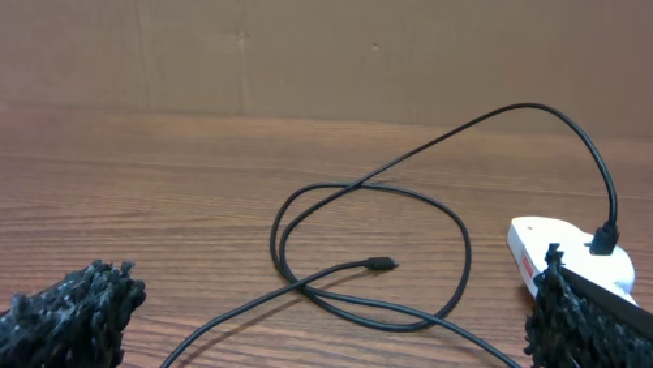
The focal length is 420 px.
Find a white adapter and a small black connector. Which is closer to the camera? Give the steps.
White adapter: pixel (537, 231), depth ≈ 36.3 cm
Small black connector: pixel (606, 235), depth ≈ 29.0 cm
Compare the depths: 29.0 < 36.3
Closer: small black connector
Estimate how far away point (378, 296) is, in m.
0.33
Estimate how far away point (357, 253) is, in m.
0.38
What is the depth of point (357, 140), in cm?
58.3
